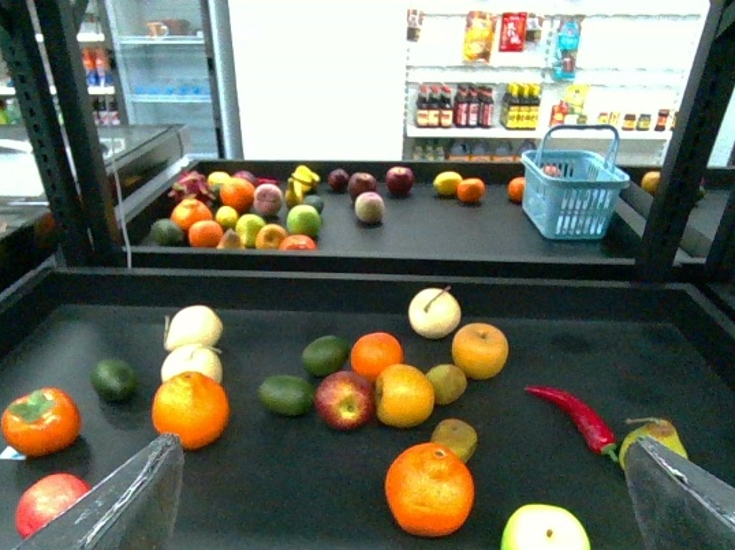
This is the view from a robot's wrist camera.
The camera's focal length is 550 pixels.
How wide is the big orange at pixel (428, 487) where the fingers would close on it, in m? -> 0.096 m wide.
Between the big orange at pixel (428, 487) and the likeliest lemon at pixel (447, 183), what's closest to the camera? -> The big orange sits closer.
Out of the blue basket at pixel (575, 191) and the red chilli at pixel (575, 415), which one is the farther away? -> The blue basket lies farther out.
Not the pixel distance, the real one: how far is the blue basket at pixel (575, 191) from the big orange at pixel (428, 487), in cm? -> Roughly 108.8 cm.
